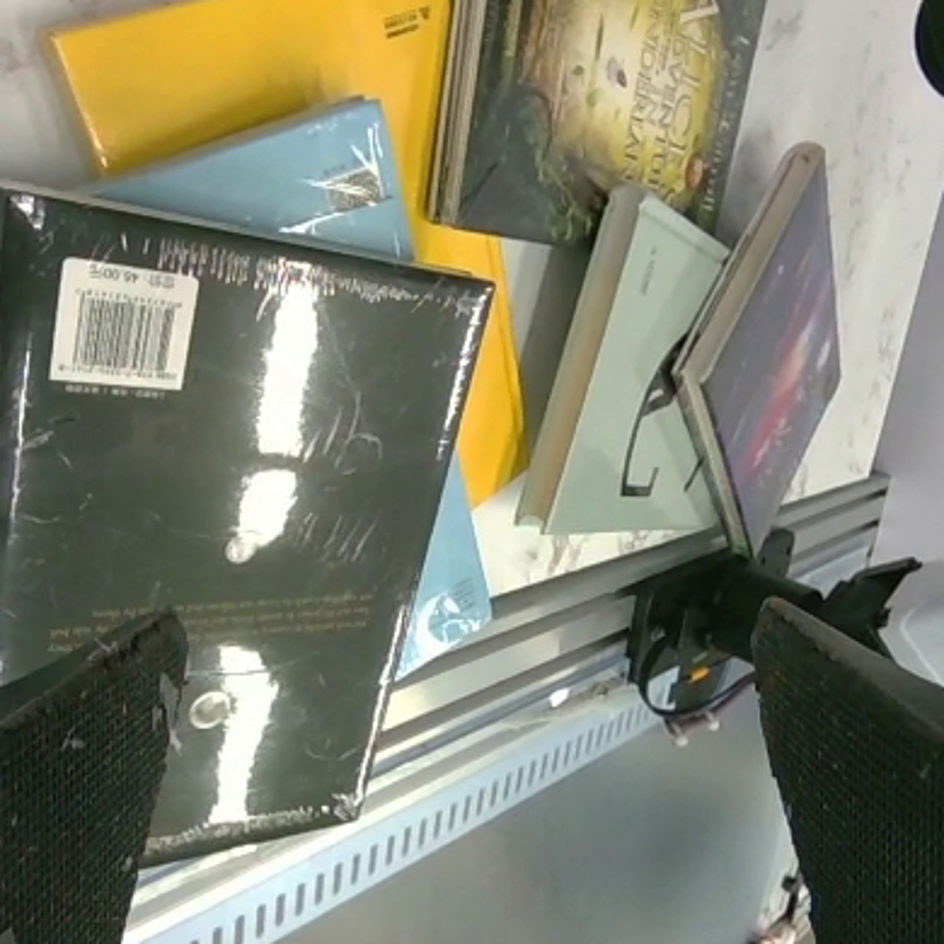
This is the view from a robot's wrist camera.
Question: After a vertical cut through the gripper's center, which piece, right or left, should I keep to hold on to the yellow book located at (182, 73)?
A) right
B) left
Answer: B)

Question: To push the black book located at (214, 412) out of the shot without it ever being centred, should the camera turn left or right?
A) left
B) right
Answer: B)

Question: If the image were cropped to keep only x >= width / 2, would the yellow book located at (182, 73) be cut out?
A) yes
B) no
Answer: A)

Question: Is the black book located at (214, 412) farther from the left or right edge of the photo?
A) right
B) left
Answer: A)

